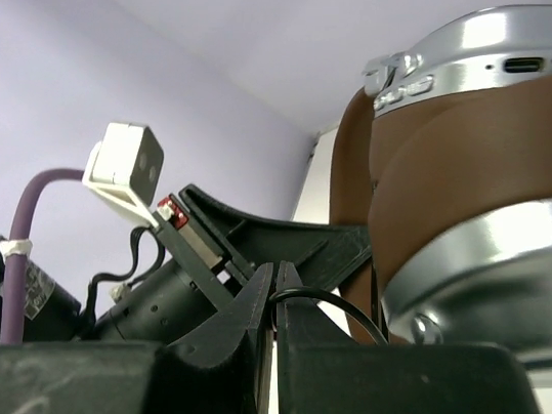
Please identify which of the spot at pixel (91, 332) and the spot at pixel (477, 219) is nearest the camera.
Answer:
the spot at pixel (477, 219)
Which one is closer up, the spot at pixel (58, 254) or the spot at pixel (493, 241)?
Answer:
the spot at pixel (493, 241)
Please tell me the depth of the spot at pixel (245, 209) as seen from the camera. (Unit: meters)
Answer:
0.798 m
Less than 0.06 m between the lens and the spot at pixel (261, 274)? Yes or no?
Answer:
no
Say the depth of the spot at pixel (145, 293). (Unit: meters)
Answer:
0.219 m
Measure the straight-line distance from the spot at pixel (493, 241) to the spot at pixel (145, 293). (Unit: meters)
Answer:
0.185 m
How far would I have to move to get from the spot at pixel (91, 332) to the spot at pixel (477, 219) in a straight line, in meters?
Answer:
0.201 m
